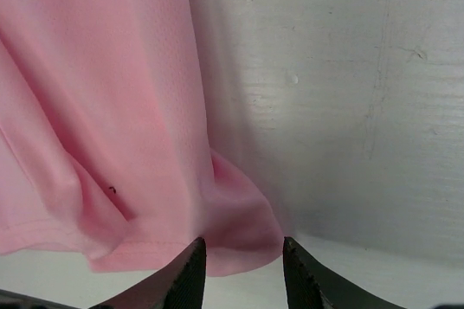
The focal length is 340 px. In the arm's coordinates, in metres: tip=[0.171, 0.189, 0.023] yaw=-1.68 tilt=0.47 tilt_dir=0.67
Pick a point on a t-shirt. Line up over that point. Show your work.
T-shirt: pixel (120, 115)
Going straight down, the gripper lands at: (251, 229)
Gap right in the image ≈ -0.060 m
Gap up in the image ≈ 0.047 m
Image right, in the arm's axes = (cos(yaw), sin(yaw)) = (cos(-1.68), sin(-1.68)) = (-0.109, -0.994)
Image up, in the arm's axes = (-sin(yaw), cos(yaw)) = (0.994, -0.109)
Move = gap right * image right + gap up * image up = -0.060 * (-0.109, -0.994) + 0.047 * (0.994, -0.109) = (0.053, 0.055) m
Goal = tip + move = (0.171, 0.189) + (0.053, 0.055) = (0.224, 0.244) m
Distance to move = sqrt(0.053^2 + 0.055^2) = 0.076 m
Already lined up (within 0.02 m)? 0.076 >= 0.02, so no
